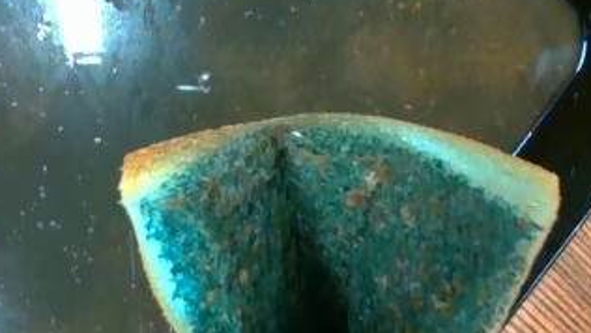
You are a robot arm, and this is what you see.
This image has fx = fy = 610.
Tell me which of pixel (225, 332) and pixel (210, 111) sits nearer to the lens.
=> pixel (225, 332)
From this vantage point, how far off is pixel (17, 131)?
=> around 6.5 inches
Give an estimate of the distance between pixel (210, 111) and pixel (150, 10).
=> around 1.2 inches
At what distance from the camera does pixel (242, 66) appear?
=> around 6.7 inches
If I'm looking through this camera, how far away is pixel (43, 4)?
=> around 6.4 inches
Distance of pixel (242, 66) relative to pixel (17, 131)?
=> around 2.4 inches
